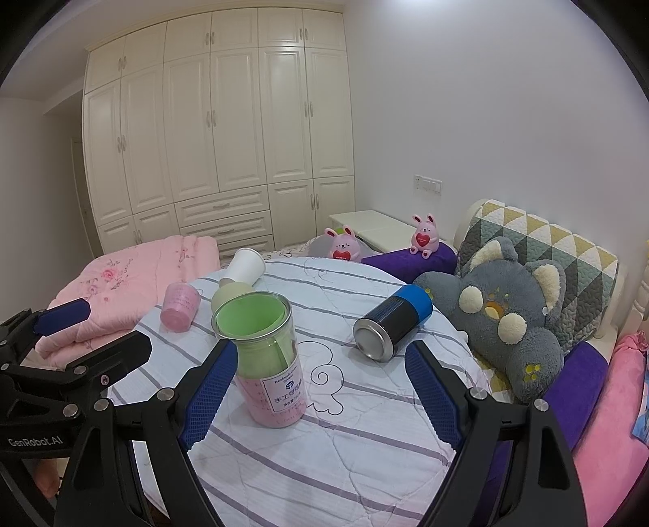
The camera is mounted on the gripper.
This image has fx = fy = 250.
Looking through the camera, the grey plush toy near (508, 313) is about 58cm away.
The grey plush toy near (508, 313) and the blue-and-black can near (392, 324) sit about 55cm from each other.
In this photo, of point (178, 237) and the blue-and-black can near (392, 324), the more distant one is point (178, 237).
In terms of distance to the camera, between point (144, 295) and point (396, 161) the larger belongs to point (396, 161).
A string stretched from point (231, 110) to point (404, 318) would measure 199cm.
Of point (220, 446) and point (404, 318), the one sitting further away is point (404, 318).
Point (178, 237) and point (220, 446) are 156cm apart.
